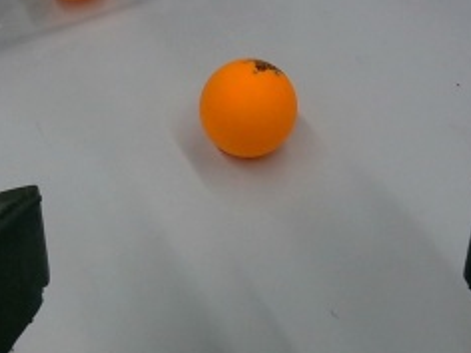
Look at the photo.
**What's the minimum gripper opening that fits around the loose ball?
A) 3.8 cm
B) 7.7 cm**
A

**Please tell me the depth of the loose ball as seen from the camera.
A) 16.2 cm
B) 25.1 cm**
A

